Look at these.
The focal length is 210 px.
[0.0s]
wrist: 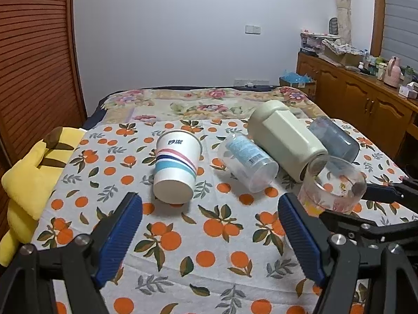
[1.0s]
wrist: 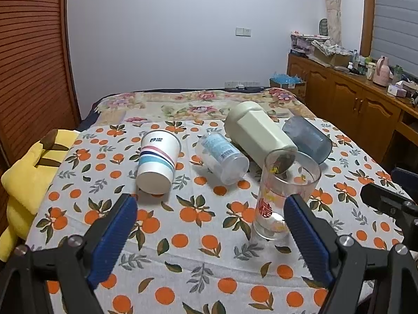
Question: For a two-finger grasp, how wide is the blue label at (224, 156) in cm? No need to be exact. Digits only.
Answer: 4

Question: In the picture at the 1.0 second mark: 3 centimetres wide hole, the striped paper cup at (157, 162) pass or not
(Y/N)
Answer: N

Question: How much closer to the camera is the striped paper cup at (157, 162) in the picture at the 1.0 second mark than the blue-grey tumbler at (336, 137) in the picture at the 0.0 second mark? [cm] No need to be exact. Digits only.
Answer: 5

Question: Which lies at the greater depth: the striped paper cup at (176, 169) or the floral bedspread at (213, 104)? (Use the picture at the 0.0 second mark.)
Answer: floral bedspread

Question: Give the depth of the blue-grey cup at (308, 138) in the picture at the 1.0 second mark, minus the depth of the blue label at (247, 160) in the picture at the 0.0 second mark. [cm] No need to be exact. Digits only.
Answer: 9

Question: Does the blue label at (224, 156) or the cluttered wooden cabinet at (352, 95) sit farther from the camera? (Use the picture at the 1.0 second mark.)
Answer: cluttered wooden cabinet

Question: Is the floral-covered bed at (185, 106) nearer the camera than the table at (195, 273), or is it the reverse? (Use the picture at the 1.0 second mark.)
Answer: table

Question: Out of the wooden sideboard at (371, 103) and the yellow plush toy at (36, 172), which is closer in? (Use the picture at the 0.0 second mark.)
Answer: yellow plush toy

